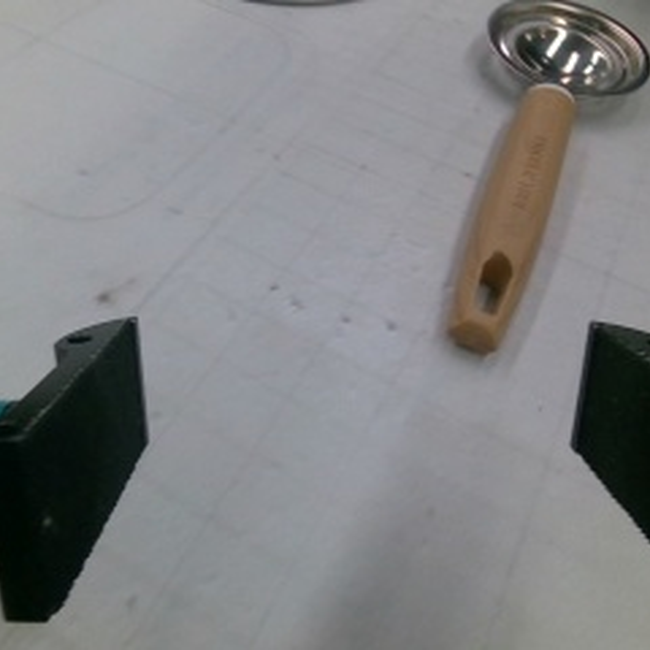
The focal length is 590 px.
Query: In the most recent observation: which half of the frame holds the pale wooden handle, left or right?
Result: right
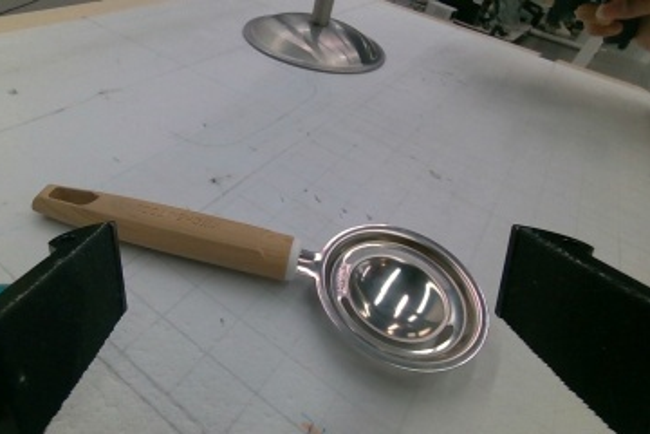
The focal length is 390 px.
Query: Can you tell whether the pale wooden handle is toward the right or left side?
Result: left
